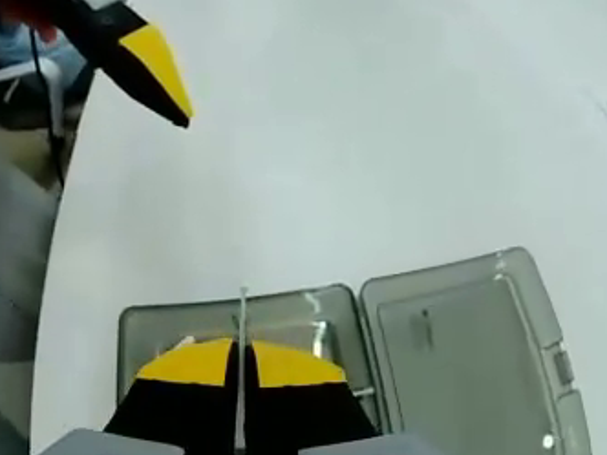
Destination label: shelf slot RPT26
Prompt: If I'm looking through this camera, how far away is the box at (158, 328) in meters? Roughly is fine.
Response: 0.18 meters

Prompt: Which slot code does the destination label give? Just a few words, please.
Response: Slot RPT26

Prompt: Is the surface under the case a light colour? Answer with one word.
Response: Yes

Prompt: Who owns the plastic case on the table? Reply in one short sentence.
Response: I can't tell from the photo who owns it.

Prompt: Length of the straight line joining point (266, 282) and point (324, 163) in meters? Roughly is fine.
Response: 0.11 meters

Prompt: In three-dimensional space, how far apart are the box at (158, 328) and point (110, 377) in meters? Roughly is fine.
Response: 0.06 meters

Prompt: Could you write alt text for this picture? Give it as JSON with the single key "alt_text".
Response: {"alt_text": "Yellow and black gripper fingers above an open grey plastic case on a white table"}

